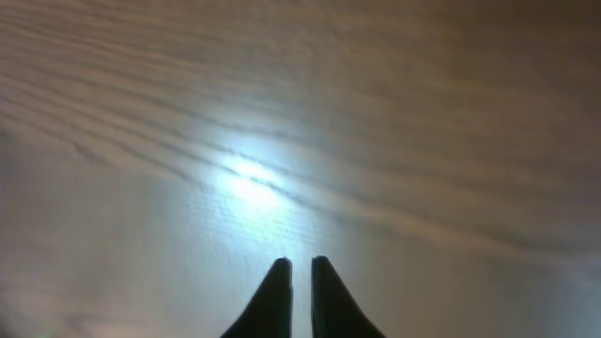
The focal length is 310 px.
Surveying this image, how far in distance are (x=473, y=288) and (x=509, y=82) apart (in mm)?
138

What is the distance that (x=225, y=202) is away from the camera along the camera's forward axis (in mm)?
226

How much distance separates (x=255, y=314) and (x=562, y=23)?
0.18m

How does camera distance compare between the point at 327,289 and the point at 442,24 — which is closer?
the point at 327,289

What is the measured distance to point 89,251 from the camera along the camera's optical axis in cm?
28.7

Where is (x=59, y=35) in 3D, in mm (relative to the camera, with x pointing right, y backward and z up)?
(-160, -203, 89)

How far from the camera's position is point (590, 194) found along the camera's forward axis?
166 millimetres

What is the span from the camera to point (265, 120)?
193 mm

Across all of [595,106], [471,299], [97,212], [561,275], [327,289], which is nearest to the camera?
[327,289]

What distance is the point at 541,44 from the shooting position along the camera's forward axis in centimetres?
14.4

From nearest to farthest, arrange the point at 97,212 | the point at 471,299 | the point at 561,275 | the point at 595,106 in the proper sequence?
the point at 595,106 → the point at 561,275 → the point at 471,299 → the point at 97,212

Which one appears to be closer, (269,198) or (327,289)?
(327,289)

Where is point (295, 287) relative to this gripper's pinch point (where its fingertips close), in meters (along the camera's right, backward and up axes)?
(-0.002, -0.149, -0.062)

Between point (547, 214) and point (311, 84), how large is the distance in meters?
0.16

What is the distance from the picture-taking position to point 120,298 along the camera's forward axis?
30.6cm

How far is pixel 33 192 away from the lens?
27.2 centimetres

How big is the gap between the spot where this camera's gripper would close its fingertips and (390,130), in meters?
0.11

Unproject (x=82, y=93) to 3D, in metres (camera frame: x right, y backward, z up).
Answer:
(-0.155, -0.217, 0.054)

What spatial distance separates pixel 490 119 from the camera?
0.533 feet

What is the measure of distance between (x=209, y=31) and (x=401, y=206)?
159 millimetres

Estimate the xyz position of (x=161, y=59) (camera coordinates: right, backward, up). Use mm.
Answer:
(-86, -193, 69)

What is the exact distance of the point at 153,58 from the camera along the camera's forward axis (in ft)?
0.64

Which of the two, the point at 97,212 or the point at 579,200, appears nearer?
the point at 579,200

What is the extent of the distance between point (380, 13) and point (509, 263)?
172 millimetres

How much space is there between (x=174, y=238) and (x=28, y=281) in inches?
8.67

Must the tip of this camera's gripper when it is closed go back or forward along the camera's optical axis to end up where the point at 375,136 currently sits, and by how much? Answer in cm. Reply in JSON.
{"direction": "forward", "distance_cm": 8.6}

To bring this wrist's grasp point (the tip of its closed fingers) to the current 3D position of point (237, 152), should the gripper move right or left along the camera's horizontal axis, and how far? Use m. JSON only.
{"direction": "left", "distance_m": 0.041}
